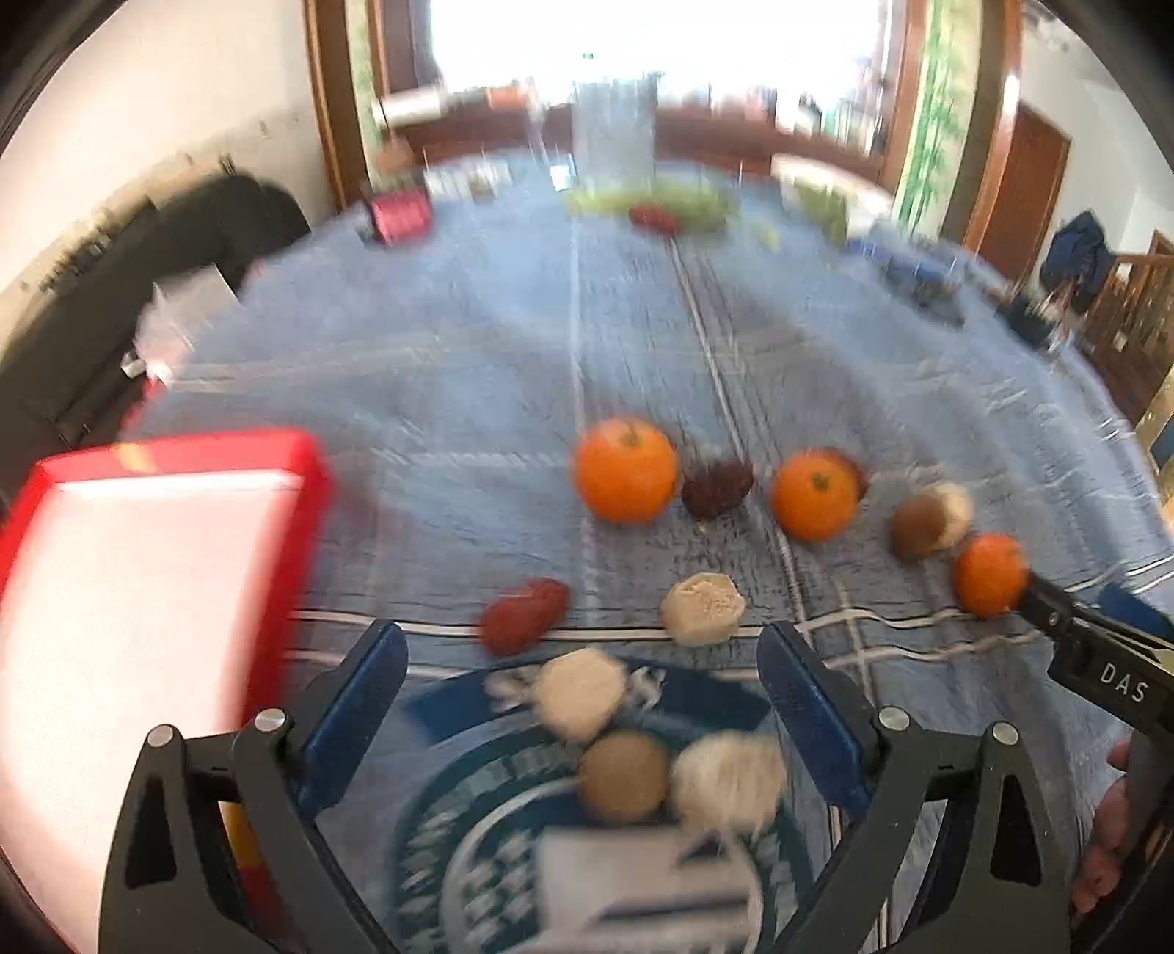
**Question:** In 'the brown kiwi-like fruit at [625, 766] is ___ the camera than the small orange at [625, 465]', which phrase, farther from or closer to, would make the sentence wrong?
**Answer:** farther from

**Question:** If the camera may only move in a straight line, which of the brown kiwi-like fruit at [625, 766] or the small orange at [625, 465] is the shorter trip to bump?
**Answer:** the brown kiwi-like fruit

